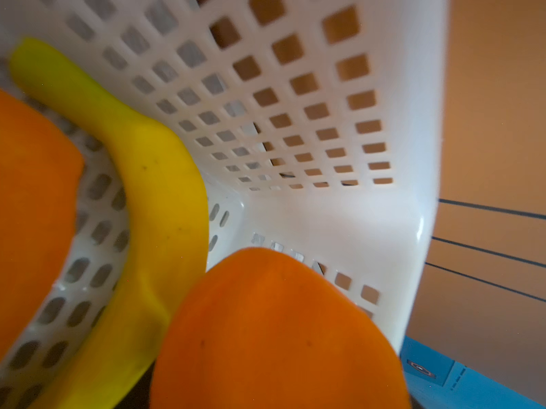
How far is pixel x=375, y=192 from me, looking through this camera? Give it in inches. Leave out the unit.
3.9
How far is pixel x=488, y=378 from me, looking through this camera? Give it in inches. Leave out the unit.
11.0
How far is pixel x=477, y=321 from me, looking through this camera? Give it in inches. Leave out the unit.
8.2
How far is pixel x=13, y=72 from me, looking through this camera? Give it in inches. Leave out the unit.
2.8
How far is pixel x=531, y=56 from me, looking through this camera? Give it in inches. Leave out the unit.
3.0
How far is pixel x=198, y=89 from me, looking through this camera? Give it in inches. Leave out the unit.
3.0
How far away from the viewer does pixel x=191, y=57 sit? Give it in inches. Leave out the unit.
2.6
